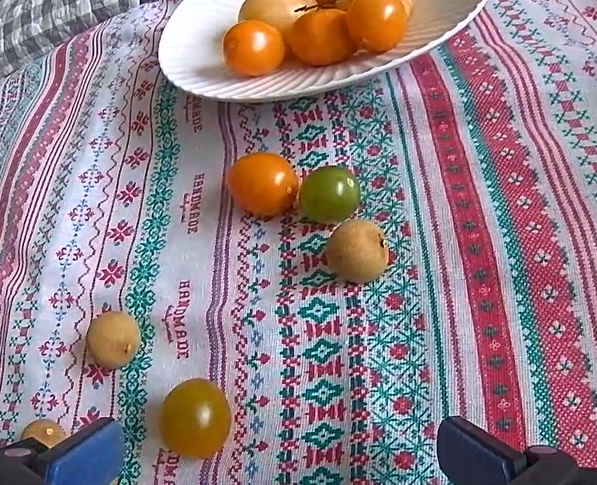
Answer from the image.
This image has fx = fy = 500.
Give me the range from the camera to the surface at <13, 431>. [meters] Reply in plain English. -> It's roughly 0.215 m from the lens.
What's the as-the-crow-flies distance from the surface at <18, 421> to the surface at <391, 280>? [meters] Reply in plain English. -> I'd say 0.200 m.
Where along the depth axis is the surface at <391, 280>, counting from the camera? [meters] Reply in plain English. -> The surface at <391, 280> sits about 0.200 m away.
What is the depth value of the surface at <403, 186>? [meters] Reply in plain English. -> The depth is 0.227 m.
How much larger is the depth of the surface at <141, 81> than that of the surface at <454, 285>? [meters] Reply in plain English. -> 0.138 m.
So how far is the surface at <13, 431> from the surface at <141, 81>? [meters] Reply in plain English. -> I'd say 0.244 m.
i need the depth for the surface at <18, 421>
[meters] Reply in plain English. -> Maybe 0.218 m.
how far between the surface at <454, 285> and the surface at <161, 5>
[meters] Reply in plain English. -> I get 0.367 m.
